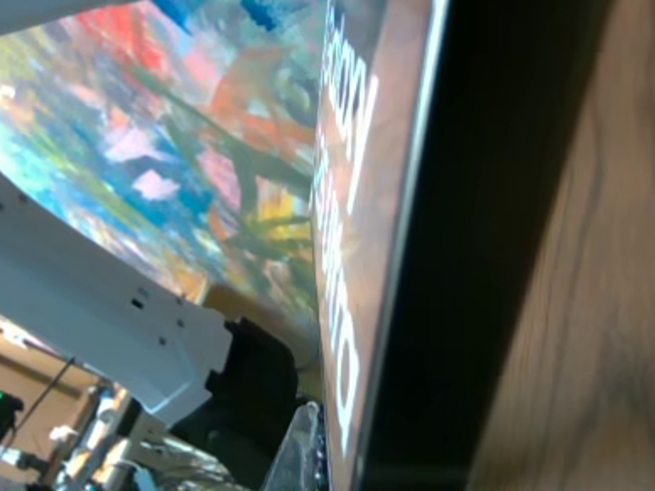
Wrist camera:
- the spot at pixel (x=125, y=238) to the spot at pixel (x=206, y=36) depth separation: 791 mm
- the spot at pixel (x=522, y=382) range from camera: 353 mm
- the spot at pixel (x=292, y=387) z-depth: 380 mm
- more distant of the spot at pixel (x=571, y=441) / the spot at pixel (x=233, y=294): the spot at pixel (x=233, y=294)
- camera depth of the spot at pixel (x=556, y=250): 391 mm
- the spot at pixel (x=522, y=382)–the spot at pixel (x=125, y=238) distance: 1567 mm
